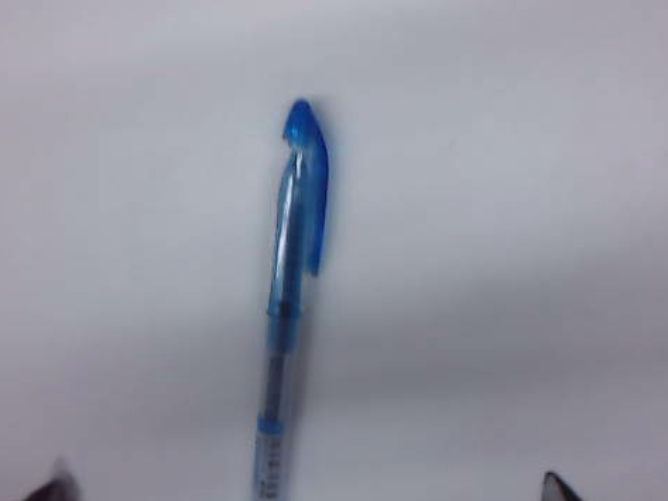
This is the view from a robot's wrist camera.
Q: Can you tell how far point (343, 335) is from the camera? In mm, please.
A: 214
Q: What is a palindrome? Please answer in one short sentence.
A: A palindrome is a word or phrase that reads the same forwards and backwards, such as "level".
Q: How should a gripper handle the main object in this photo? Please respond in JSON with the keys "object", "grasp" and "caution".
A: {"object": "blue pen", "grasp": "close the jaws across the narrow barrel, near its middle", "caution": "use moderate force and avoid pulling on the cap or its clip"}
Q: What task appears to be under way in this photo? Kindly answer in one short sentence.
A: The gripper appears to be positioned over a pen, possibly to pick it up or after setting it down.
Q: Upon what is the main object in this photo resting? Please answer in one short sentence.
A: The blue pen is resting on a plain white surface.
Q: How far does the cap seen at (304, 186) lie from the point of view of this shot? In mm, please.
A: 203
